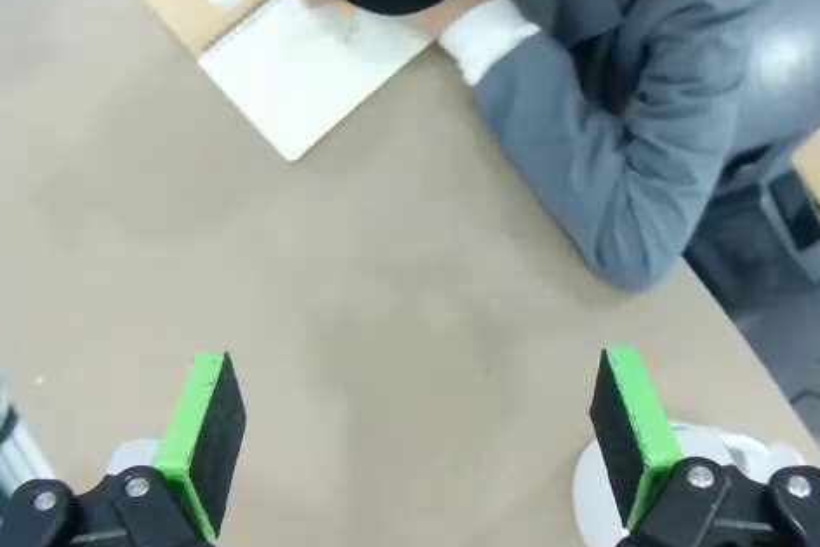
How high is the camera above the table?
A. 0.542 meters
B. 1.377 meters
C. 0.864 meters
A.

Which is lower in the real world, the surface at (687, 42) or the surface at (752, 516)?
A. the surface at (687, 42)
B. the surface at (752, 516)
A.

